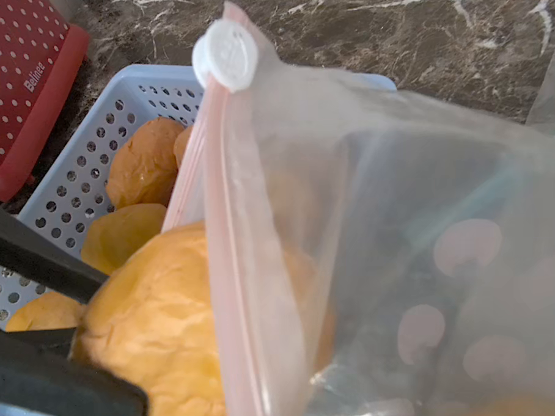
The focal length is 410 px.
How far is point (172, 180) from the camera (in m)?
0.351
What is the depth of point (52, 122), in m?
0.495
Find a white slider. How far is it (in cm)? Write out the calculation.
Position in the image: (226, 56)
Endpoints: (196, 45), (258, 64)
Apparent size = sqrt((258 - 196)**2 + (64 - 45)**2) = 65 px
Real size ~ 1.5 cm
Distance from the camera = focal length * real size / apparent size = 410 * 1.5 / 65 = 9.5 cm
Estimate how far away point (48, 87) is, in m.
0.499
